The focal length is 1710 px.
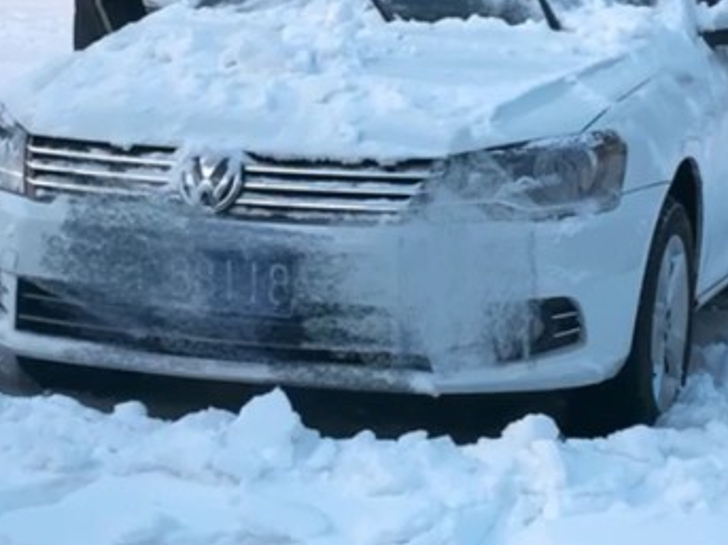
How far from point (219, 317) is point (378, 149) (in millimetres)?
576

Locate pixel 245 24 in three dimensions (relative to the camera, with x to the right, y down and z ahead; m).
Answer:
(-0.36, -0.75, 5.13)

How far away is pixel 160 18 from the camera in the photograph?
5.36 m

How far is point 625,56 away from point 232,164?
1186mm

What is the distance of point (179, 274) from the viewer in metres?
4.21

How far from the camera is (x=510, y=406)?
15.1ft

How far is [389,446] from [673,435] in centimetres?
73

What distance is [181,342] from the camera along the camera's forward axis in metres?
4.27

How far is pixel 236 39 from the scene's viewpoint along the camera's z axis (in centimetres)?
480

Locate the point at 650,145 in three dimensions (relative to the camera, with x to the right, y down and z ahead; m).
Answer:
(0.73, -0.32, 4.32)

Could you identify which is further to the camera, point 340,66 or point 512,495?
point 340,66

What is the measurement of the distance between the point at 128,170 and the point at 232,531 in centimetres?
104

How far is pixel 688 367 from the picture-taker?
4789 mm

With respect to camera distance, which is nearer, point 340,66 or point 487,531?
point 487,531

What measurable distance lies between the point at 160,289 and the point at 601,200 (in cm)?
111

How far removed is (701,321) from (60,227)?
2.36 m

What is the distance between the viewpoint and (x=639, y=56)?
15.3 feet

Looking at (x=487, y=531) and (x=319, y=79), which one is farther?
(x=319, y=79)

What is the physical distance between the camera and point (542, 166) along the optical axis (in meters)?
4.11

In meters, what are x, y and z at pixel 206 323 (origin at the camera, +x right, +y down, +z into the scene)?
(-0.39, 0.12, 4.23)

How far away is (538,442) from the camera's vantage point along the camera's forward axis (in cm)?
401
